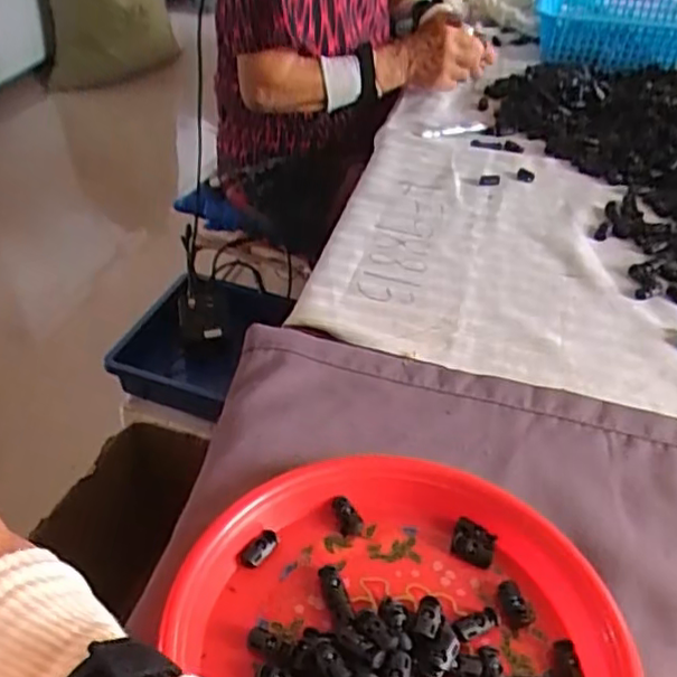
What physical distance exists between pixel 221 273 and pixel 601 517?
0.77 metres

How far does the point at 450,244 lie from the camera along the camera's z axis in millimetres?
746

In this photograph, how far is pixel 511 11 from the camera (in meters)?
1.30

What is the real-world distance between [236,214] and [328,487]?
76.5 cm

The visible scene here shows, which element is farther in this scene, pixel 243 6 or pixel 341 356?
pixel 243 6

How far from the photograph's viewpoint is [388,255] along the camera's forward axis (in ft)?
2.38

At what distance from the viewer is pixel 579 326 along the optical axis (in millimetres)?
653

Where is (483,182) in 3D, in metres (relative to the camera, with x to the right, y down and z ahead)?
(0.171, -0.183, 0.848)

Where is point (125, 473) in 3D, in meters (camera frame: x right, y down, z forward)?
(-0.275, 0.175, 0.872)

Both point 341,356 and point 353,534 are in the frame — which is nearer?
point 353,534

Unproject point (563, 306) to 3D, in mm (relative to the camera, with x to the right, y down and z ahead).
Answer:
(211, -29, 672)

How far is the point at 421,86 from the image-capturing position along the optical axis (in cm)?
106.8

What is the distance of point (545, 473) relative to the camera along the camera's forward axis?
0.52 m

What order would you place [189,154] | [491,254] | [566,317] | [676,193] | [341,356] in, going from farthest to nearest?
1. [189,154]
2. [676,193]
3. [491,254]
4. [566,317]
5. [341,356]

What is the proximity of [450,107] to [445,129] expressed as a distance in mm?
93

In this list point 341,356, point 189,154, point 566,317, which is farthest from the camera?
point 189,154

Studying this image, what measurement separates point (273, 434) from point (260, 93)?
62.7 centimetres

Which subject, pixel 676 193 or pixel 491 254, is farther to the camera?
pixel 676 193

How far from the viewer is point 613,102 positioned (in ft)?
3.23

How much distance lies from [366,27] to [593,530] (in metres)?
0.89

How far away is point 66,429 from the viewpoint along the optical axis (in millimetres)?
2361

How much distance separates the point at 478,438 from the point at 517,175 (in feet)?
1.46

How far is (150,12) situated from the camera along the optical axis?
2.00m
